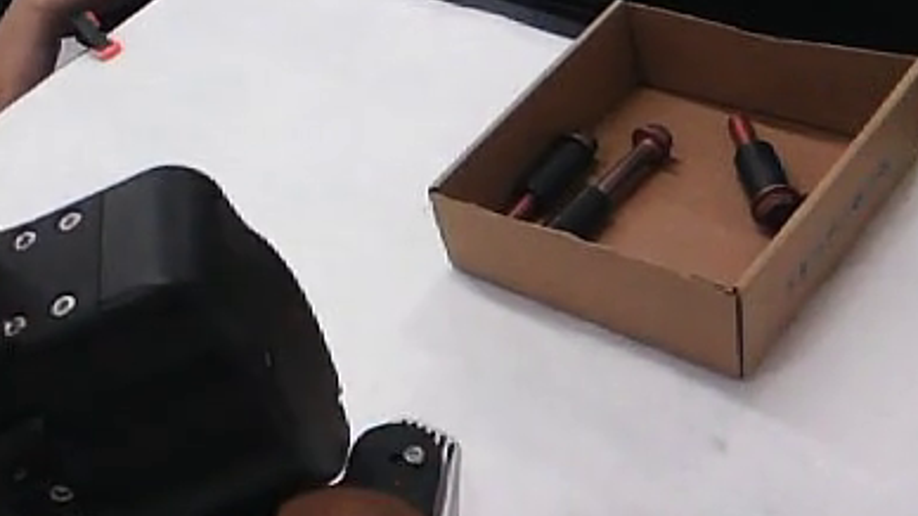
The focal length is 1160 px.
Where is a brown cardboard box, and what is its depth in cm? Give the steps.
Position in the image: (580, 273)
Edge pixels: (522, 97), (863, 231)
Apparent size = √((863 − 522)² + (231 − 97)²) = 366 px
Actual size ≈ 15.2 cm
Distance = focal length × actual size / apparent size = 1160 × 15.2 / 366 = 48.2 cm
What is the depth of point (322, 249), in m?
0.556
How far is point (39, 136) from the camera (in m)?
0.682
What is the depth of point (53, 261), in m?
0.229
